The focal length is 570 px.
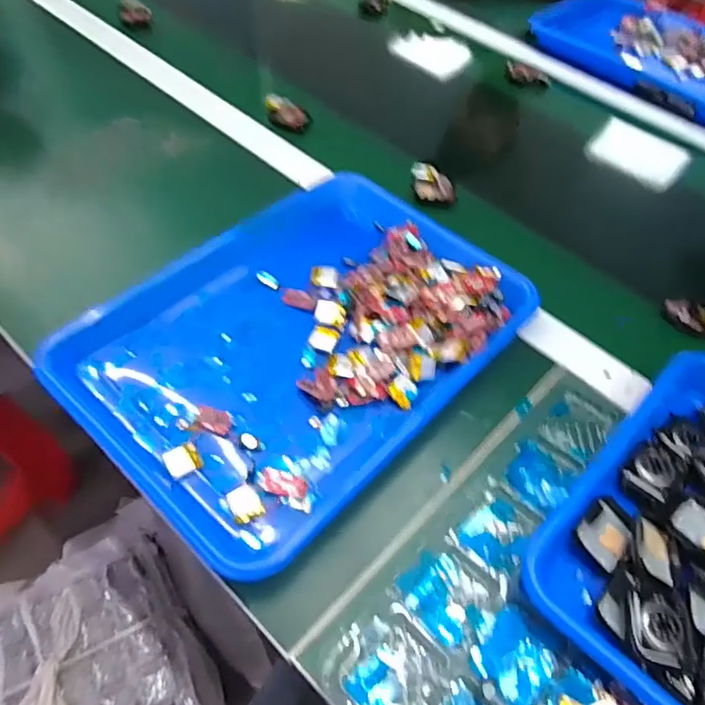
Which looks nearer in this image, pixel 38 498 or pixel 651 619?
pixel 651 619

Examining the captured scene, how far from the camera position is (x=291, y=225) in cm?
52.8

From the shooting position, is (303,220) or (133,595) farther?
(133,595)

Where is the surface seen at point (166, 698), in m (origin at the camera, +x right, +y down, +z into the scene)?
(-0.236, 0.443, 0.748)

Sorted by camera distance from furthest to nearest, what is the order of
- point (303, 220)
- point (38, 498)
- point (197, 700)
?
point (38, 498), point (197, 700), point (303, 220)

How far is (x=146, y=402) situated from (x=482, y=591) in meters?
0.261

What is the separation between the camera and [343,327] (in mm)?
459

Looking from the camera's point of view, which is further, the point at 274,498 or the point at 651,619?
the point at 274,498

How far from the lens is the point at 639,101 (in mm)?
738

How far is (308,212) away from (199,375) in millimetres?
190

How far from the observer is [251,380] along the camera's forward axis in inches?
17.12

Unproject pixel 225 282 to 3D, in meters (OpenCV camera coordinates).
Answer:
(-0.106, -0.059, 0.496)

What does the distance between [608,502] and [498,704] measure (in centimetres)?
13.8

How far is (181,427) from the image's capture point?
40.6 centimetres

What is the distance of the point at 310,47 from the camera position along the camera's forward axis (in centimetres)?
121.4

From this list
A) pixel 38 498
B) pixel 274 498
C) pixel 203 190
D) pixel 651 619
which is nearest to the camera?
pixel 651 619

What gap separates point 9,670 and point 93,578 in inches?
5.33

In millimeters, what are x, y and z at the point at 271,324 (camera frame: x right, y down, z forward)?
(-64, -23, 472)

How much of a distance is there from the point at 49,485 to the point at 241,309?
2.648ft

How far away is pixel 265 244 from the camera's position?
1.698 feet

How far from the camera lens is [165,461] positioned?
38.7cm

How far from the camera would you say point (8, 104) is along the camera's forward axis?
743 mm

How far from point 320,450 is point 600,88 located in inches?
27.26
